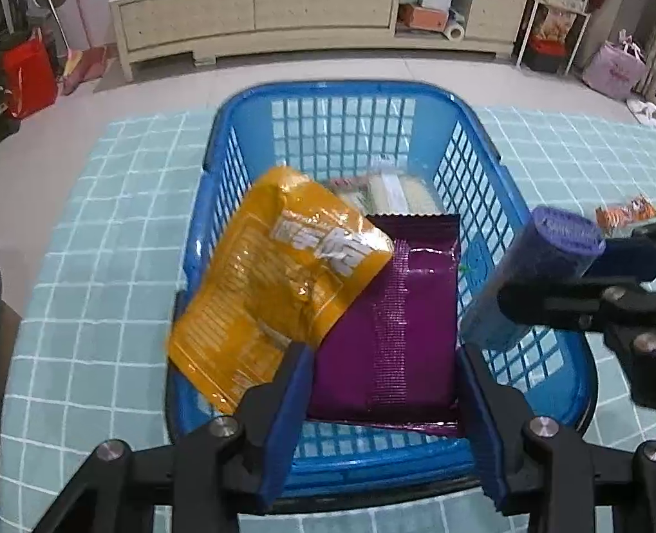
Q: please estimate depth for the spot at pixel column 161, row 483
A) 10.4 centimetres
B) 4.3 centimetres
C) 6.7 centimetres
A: C) 6.7 centimetres
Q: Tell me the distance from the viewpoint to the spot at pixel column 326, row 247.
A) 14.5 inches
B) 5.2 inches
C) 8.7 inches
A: B) 5.2 inches
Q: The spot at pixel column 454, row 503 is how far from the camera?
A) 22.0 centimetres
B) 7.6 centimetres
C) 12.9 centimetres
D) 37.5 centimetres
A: A) 22.0 centimetres
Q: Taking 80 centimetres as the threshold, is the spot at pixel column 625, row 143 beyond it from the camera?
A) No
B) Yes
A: A) No
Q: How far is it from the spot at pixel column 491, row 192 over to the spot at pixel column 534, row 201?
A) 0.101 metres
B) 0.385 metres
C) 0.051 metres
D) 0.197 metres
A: D) 0.197 metres
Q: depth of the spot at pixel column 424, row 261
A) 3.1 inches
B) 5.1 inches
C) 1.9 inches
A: B) 5.1 inches
